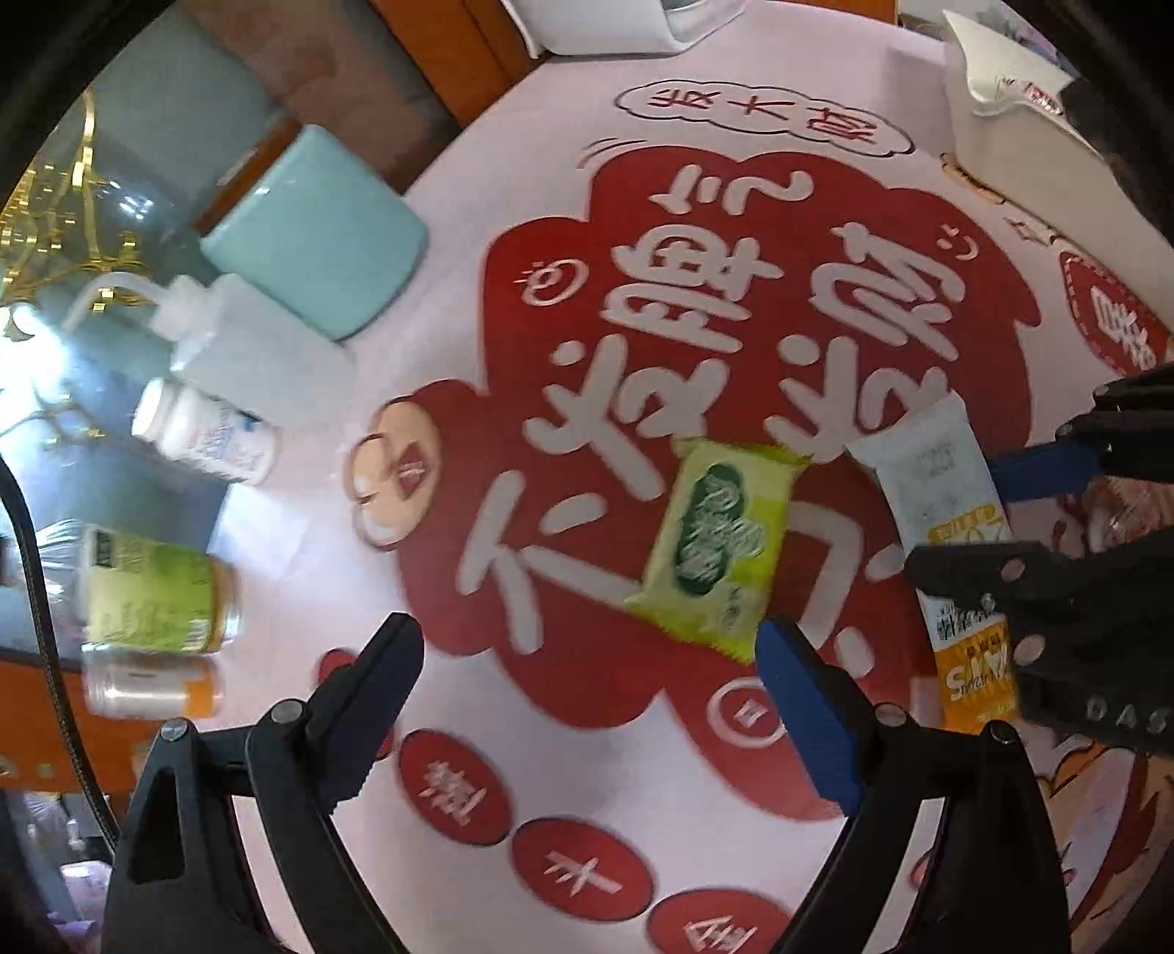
the green snack packet at (x=719, y=541) real-world length - 65mm
more distant: the white squeeze bottle at (x=242, y=349) or the green snack packet at (x=719, y=541) - the white squeeze bottle
depth of the small white bottle at (x=197, y=445) - 187mm
